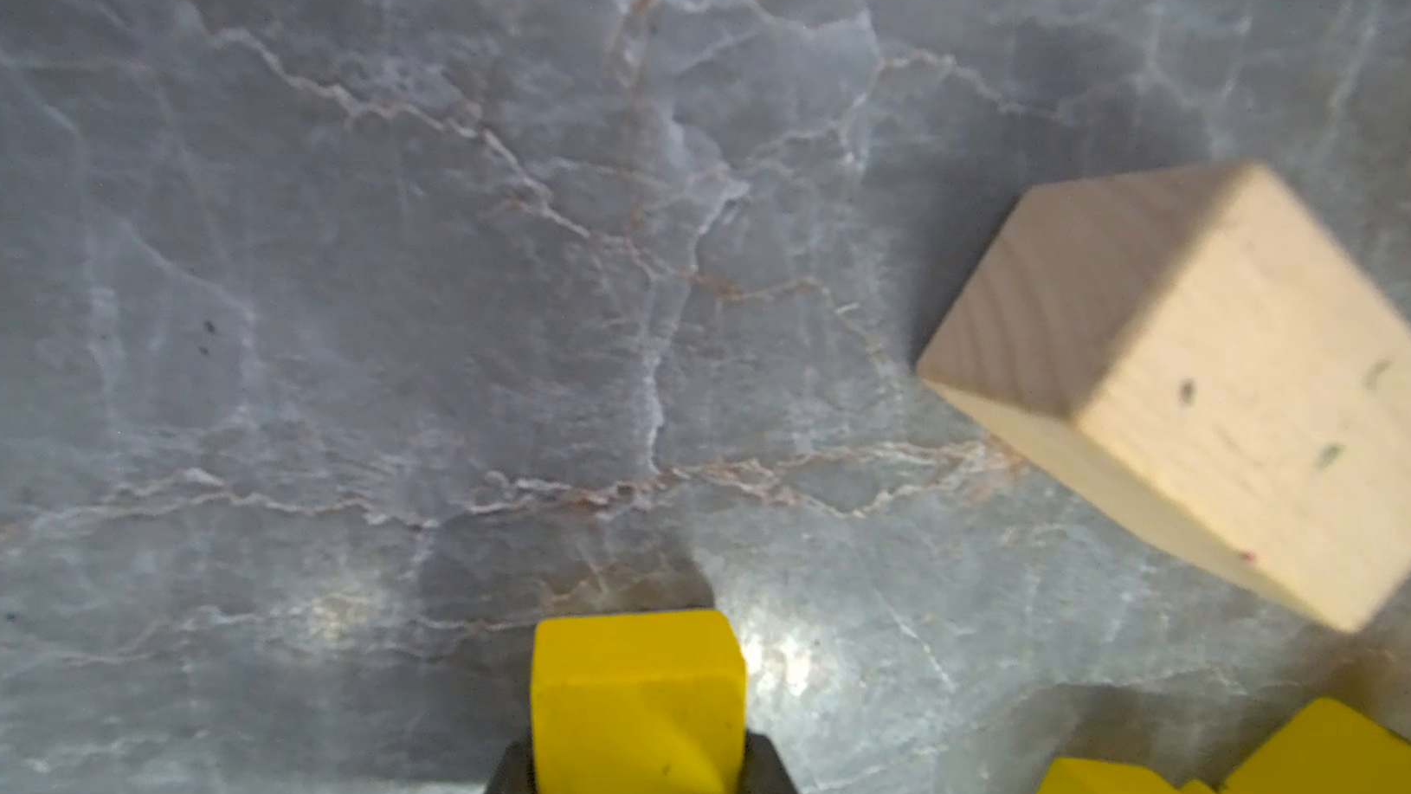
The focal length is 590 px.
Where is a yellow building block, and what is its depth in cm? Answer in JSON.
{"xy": [636, 681], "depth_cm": 7.8}
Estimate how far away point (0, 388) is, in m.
0.073
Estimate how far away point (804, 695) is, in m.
0.104
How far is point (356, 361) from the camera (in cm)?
7.8
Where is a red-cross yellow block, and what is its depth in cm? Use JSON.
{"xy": [1311, 792], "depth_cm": 11.6}
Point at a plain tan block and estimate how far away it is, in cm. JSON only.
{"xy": [1167, 338], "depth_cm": 6.1}
